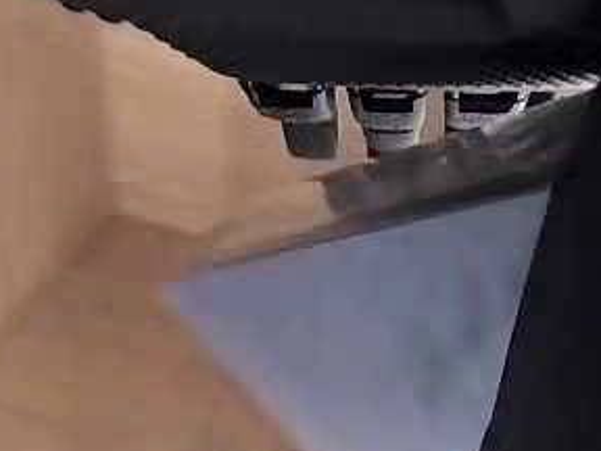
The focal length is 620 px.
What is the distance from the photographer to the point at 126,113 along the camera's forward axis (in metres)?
0.77

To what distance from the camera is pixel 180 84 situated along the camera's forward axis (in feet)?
2.38

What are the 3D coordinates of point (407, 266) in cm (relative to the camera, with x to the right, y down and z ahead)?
(1.4, 0.5, 8.1)

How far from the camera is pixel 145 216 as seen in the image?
0.85 m

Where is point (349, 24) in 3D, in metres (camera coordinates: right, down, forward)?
(0.005, -0.019, 0.059)

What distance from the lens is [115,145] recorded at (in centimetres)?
80.2

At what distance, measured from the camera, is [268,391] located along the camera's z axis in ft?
0.38

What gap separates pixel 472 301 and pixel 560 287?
0.03 meters

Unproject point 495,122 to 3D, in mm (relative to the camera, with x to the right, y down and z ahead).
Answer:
(27, -15, 84)

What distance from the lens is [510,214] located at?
0.07m

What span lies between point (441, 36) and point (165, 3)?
26 millimetres

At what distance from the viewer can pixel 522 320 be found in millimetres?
59

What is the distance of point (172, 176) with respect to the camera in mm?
807

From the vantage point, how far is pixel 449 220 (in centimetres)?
7.6
